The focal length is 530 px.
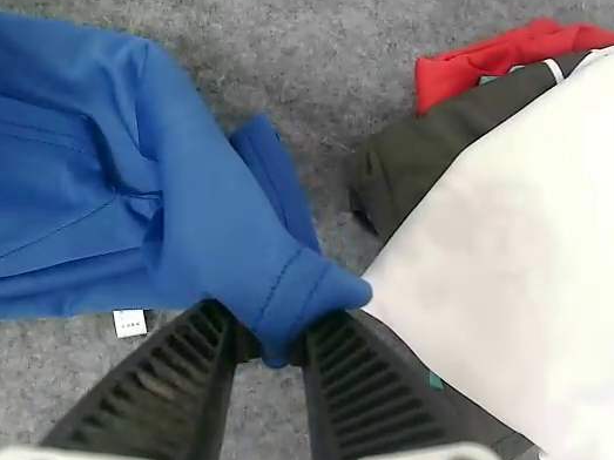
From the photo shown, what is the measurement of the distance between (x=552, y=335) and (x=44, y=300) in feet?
0.697

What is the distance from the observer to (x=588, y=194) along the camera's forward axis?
0.703ft

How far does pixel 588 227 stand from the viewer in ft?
0.697

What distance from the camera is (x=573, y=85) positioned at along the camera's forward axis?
227 millimetres

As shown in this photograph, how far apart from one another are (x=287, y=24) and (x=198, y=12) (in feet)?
0.148

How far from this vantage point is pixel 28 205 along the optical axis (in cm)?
22.3

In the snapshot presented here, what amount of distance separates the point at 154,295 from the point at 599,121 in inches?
7.97

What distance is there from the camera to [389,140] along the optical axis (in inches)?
9.56

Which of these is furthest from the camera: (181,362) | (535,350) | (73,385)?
(73,385)

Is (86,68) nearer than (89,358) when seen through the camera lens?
Yes

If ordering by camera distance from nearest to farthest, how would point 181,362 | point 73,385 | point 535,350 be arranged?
1. point 181,362
2. point 535,350
3. point 73,385

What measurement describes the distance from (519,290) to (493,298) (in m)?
0.011

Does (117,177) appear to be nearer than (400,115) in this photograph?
Yes

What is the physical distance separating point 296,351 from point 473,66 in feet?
0.668

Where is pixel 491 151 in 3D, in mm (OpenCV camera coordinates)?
(78, -33, 223)

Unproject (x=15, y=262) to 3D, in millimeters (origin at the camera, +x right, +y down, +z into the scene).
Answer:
(-120, 13, 222)

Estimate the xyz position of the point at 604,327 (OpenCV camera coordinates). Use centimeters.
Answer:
(11.6, 3.8, 21.0)

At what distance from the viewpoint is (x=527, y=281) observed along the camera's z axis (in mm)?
211

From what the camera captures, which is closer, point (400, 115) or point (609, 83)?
point (609, 83)

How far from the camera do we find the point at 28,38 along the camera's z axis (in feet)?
0.726

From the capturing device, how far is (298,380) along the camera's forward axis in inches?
10.65

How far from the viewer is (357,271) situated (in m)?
0.276

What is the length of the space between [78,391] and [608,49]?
0.291 m
